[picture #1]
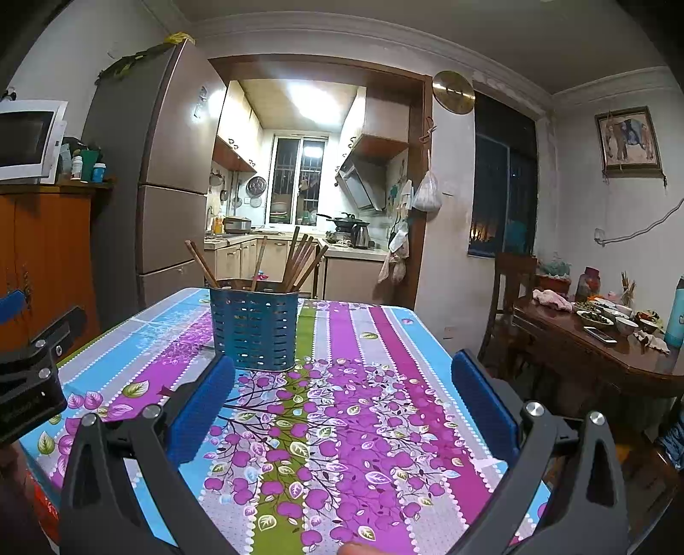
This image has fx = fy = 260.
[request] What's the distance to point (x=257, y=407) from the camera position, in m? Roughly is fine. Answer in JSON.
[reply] {"result_m": 0.3}
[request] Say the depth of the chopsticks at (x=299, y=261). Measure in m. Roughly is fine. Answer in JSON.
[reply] {"result_m": 0.4}
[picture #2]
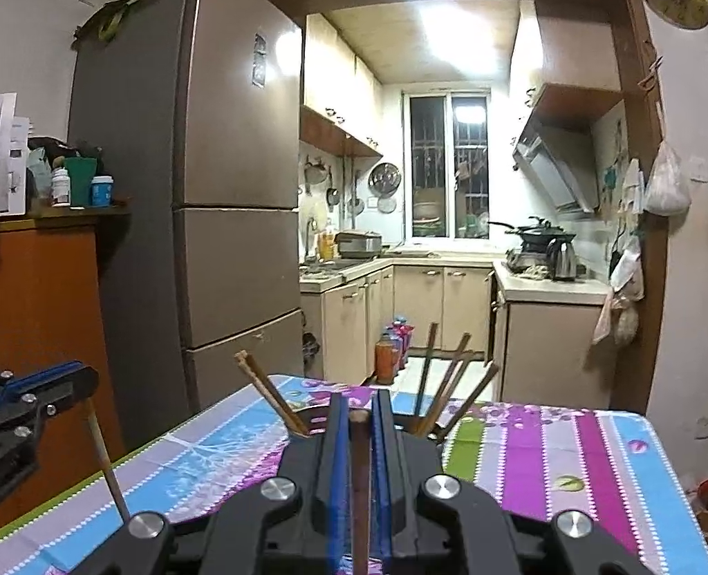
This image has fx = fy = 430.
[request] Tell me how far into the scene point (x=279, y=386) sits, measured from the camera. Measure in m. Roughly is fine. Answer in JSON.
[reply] {"result_m": 0.8}
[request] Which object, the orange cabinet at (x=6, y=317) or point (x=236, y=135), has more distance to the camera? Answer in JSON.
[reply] {"result": "point (x=236, y=135)"}
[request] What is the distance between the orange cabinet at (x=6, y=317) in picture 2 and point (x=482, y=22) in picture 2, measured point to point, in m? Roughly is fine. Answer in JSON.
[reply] {"result_m": 2.8}
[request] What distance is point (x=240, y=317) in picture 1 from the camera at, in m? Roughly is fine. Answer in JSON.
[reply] {"result_m": 0.4}
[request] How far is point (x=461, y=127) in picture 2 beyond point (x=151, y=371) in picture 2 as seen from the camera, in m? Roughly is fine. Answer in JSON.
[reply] {"result_m": 2.4}
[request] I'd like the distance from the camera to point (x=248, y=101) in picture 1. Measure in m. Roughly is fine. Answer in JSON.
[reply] {"result_m": 2.2}
